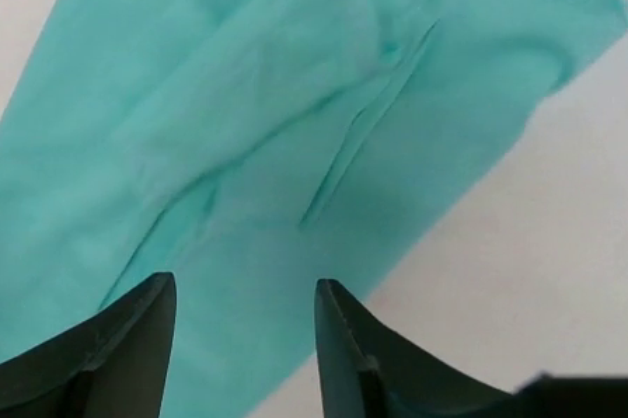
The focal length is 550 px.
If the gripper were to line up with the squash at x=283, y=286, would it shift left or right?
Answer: Not in view
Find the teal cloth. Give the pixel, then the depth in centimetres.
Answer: x=281, y=122, 28.7 centimetres
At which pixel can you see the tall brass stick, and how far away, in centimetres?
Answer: Not in this picture
